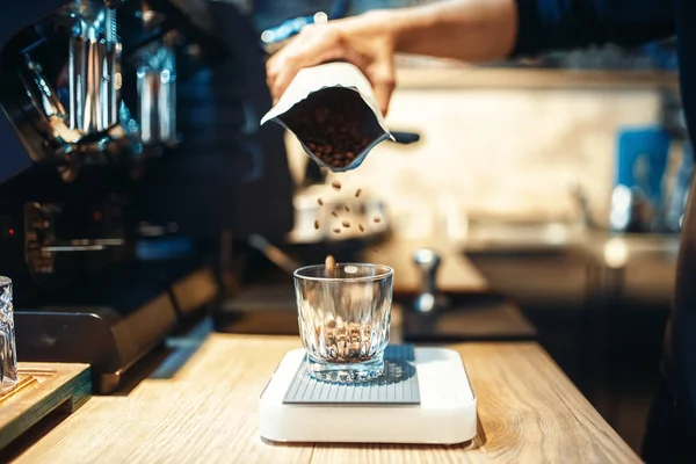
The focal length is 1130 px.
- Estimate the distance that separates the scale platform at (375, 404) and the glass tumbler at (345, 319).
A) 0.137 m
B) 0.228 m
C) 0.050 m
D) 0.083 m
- D) 0.083 m
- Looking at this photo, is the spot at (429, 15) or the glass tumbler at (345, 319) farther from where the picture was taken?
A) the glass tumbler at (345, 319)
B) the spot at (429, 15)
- B) the spot at (429, 15)
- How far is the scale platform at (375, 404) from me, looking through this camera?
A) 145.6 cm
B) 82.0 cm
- B) 82.0 cm
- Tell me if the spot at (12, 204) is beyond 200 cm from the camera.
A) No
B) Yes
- A) No
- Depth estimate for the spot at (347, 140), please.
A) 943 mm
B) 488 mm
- A) 943 mm
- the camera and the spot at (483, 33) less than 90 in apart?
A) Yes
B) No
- A) Yes
